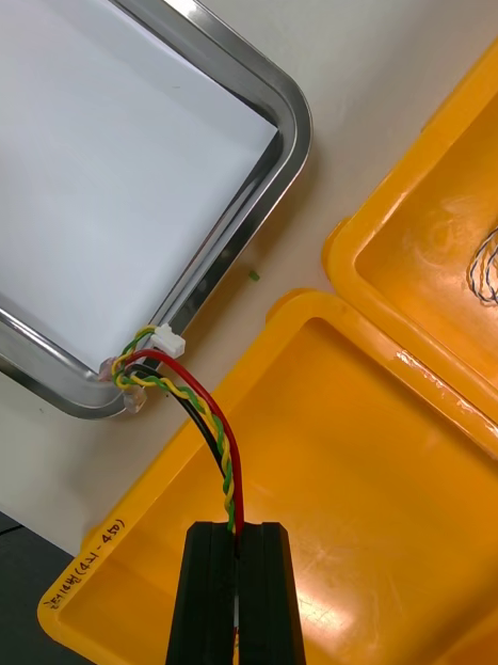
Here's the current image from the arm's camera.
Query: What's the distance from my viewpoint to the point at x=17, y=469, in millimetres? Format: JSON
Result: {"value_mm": 338}
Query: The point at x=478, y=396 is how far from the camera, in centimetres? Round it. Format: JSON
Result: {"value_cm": 25}
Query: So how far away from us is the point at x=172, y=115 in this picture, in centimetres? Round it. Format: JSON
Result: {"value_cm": 27}
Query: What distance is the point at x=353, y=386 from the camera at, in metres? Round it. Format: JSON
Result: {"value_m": 0.31}
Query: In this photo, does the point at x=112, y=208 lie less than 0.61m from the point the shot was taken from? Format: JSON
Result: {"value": true}
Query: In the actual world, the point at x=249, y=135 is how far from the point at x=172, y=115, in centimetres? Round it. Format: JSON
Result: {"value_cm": 5}
